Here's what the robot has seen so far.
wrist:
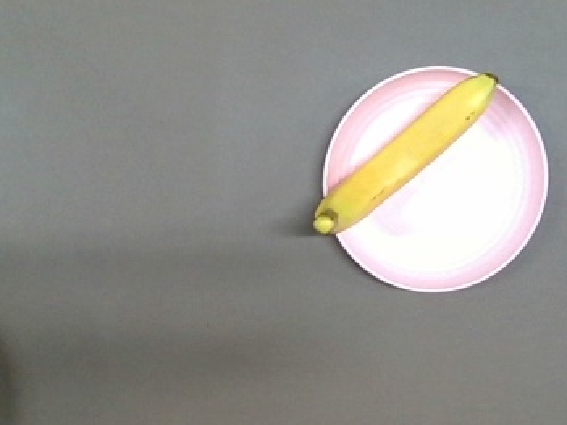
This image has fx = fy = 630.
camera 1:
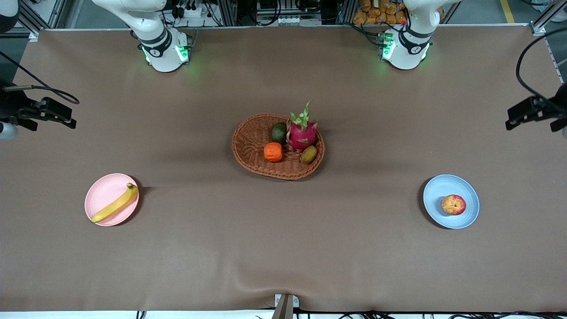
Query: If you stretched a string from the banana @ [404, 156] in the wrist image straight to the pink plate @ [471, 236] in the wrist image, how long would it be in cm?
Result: 10.5 cm
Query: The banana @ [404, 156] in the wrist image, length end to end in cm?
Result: 19.1 cm
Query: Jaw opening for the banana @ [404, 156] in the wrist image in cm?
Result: 3.7 cm
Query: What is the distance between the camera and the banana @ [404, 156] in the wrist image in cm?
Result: 52.5 cm
